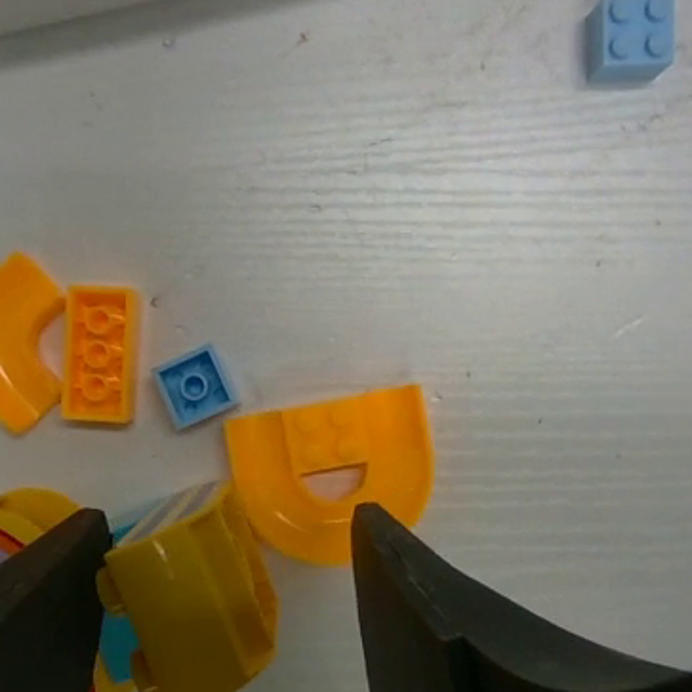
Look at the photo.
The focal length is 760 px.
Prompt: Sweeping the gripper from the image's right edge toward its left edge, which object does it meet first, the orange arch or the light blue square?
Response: the light blue square

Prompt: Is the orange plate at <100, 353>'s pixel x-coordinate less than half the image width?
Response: yes

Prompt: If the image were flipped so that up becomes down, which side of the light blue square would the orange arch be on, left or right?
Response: left

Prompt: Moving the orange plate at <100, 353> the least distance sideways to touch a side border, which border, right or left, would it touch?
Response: left

